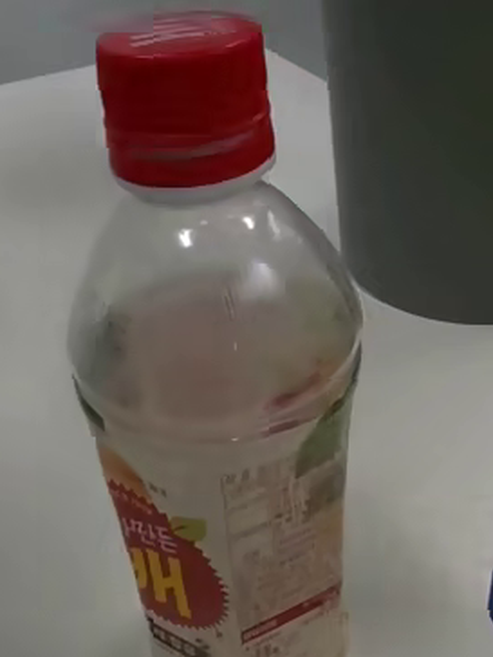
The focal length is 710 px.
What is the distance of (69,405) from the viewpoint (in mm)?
368

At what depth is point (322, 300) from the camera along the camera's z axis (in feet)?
0.480

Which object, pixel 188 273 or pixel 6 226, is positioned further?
pixel 6 226

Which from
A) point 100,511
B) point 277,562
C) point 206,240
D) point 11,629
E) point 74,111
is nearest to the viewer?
point 206,240

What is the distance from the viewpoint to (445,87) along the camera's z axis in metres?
0.325

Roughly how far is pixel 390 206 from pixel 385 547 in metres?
0.183

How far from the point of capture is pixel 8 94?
0.797 m

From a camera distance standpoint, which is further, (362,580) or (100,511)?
(100,511)

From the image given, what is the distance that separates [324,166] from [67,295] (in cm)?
24.0

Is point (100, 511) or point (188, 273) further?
point (100, 511)

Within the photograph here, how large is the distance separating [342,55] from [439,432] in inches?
7.54

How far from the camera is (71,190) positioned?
0.583 meters

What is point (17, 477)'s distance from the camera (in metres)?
0.327

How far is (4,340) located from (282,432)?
1.016ft

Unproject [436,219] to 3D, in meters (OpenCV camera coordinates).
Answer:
(0.096, -0.055, 0.368)

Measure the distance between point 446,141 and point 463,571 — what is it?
0.638ft

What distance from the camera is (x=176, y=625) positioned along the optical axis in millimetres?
197

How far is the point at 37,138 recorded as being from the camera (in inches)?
26.88

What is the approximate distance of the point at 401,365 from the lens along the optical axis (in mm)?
377

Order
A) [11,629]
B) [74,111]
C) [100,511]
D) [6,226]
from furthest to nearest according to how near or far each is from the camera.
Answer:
[74,111] → [6,226] → [100,511] → [11,629]

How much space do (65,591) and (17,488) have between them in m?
0.065

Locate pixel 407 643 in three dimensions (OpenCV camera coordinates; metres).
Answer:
(0.058, 0.115, 0.250)

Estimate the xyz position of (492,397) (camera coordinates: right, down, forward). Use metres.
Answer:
(0.122, 0.035, 0.353)
